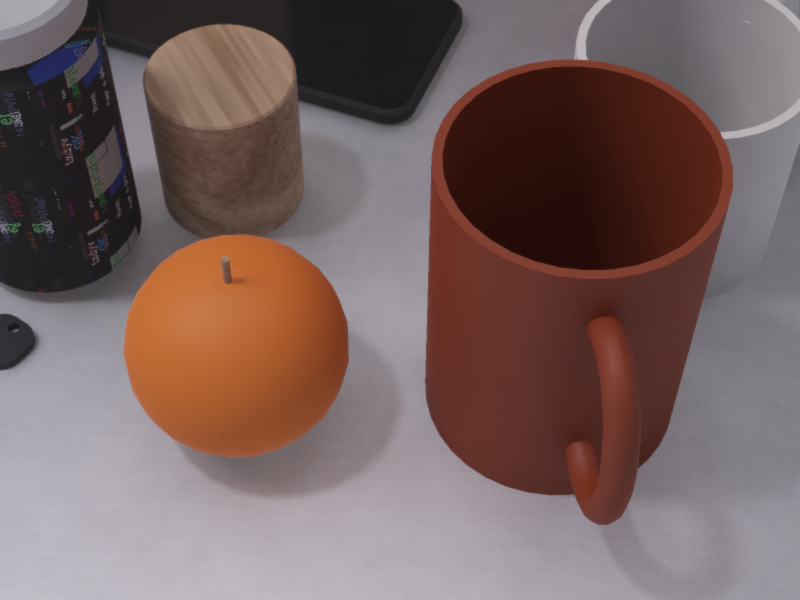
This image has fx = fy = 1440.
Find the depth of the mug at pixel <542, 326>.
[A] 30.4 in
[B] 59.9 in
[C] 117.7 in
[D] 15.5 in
D
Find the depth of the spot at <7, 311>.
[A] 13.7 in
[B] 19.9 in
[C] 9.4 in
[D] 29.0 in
B
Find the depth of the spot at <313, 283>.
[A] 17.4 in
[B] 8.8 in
A
